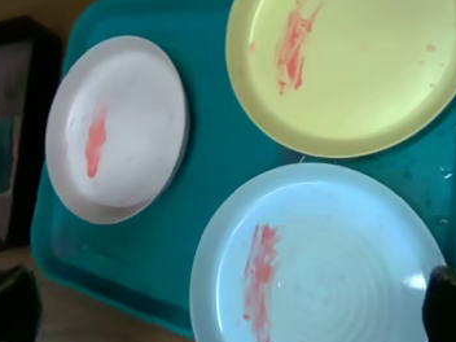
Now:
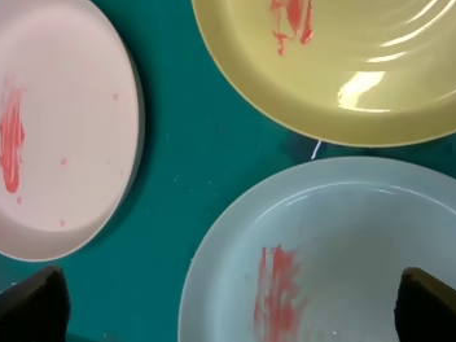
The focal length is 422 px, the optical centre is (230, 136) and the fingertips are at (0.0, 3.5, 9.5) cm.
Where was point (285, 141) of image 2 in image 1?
[279, 153]
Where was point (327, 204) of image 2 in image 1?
[301, 195]
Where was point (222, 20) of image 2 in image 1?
[244, 68]
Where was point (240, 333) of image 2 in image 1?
[233, 283]
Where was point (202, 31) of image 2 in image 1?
[230, 75]
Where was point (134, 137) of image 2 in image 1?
[180, 144]
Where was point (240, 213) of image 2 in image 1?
[242, 197]
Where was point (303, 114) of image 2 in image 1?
[291, 134]
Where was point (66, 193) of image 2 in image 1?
[128, 180]
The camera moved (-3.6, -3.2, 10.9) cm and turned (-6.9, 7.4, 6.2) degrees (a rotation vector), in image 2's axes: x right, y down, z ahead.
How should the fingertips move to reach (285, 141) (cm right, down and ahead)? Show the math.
In image 1: (279, 153)
Lens distortion: small
Corrected for the turn = (279, 153) rotated by (6.9, -7.4, -6.2) degrees = (223, 100)
Shift in x = 223 - 285 = -62 px
Pixels from centre = 223 - 230 = -7 px
Depth = (focal length * move right - pixels from centre * move ahead) / shift = (422 * (-3.6) - (-7) * 10.9) / (-62) = (-1519.2 - (-76.3)) / (-62) = -1442.9 / (-62) = 23.3 cm
Right of the camera = (x - centre x) * depth / focal length = (285 - 230) * 23.3 / 422 = 3.0 cm
Down from the camera = (y - centre y) * depth / focal length = (141 - 136) * 23.3 / 422 = 0.3 cm
Offset = (right, down, depth) - fingertips = (3.0, 0.3, 23.3) - (0.0, 3.5, 9.5) = (3.0, -3.2, 13.8) cm
Between the fingers? no
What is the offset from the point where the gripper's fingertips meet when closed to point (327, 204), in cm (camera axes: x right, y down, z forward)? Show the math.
In image 1: (301, 195)
Lens distortion: small
Corrected for the turn = (301, 195) rotated by (6.9, -7.4, -6.2) degrees = (249, 138)
Shift in x = 249 - 327 = -78 px
Pixels from centre = 249 - 230 = 19 px
Depth = (focal length * move right - pixels from centre * move ahead) / shift = (422 * (-3.6) - 19 * 10.9) / (-78) = (-1519.2 - 207.1) / (-78) = -1726.3 / (-78) = 22.1 cm
Right of the camera = (x - centre x) * depth / focal length = (327 - 230) * 22.1 / 422 = 5.1 cm
Down from the camera = (y - centre y) * depth / focal length = (204 - 136) * 22.1 / 422 = 3.6 cm
Offset = (right, down, depth) - fingertips = (5.1, 3.6, 22.1) - (0.0, 3.5, 9.5) = (5.1, 0.1, 12.6) cm
Between the fingers? no
